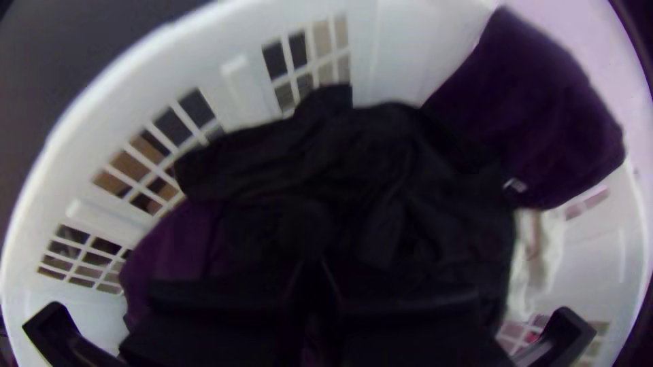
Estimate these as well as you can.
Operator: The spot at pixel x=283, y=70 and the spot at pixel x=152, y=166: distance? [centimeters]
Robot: roughly 12.4cm
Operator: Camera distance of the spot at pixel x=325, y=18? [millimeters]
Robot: roughly 150mm
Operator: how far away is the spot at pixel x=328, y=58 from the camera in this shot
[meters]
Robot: roughly 0.184m
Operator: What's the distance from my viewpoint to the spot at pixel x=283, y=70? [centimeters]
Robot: roughly 16.6cm
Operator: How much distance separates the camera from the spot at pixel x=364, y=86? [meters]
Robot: roughly 0.232m
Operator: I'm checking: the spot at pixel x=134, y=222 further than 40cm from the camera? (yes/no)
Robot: no
